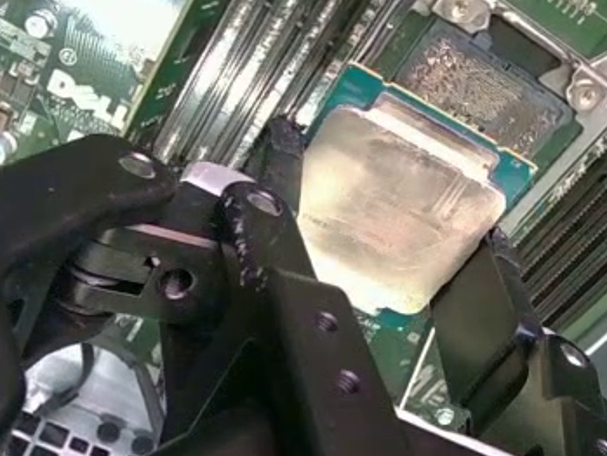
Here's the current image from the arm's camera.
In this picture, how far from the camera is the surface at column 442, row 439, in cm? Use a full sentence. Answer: The camera sees the surface at column 442, row 439 at a depth of 8.7cm.
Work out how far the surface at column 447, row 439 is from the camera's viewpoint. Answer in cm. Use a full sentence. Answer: In camera coordinates, the surface at column 447, row 439 has a depth of 8.8cm.
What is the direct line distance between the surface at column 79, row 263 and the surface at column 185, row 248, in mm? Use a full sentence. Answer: The segment joining the surface at column 79, row 263 and the surface at column 185, row 248 has a length of 15mm.
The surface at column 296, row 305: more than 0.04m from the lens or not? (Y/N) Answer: Y
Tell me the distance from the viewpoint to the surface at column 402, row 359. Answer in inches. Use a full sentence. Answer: In this image, the depth of the surface at column 402, row 359 is roughly 10.4in.
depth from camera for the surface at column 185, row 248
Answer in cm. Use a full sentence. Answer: Relative to the camera, the surface at column 185, row 248 sits at a depth of 10.4cm.
